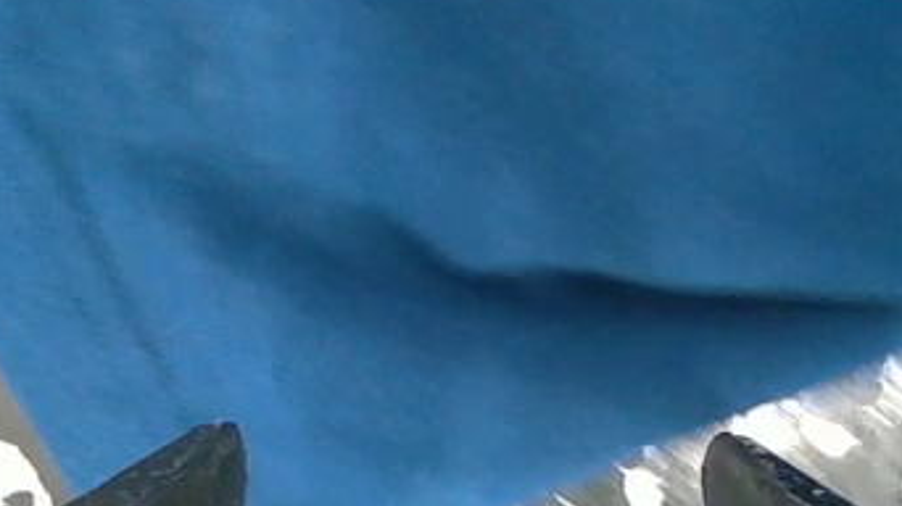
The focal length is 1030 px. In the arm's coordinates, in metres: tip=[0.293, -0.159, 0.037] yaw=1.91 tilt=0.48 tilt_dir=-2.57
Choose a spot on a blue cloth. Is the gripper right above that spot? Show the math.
Blue cloth: pixel (473, 88)
Where the gripper would land: (495, 380)
Gap right in the image ≈ -0.004 m
Gap up in the image ≈ 0.049 m
Image right, in the arm's axes = (cos(yaw), sin(yaw)) = (cos(1.91), sin(1.91)) = (-0.333, 0.943)
Image up, in the arm's axes = (-sin(yaw), cos(yaw)) = (-0.943, -0.333)
Move = gap right * image right + gap up * image up = -0.004 * (-0.333, 0.943) + 0.049 * (-0.943, -0.333) = (-0.045, -0.020) m
Target = tip + move = (0.293, -0.159) + (-0.045, -0.020) = (0.248, -0.179) m
Distance to move = sqrt((-0.045)^2 + (-0.020)^2) = 0.049 m
Lined up (within 0.02 m)? 0.049 >= 0.02, so no
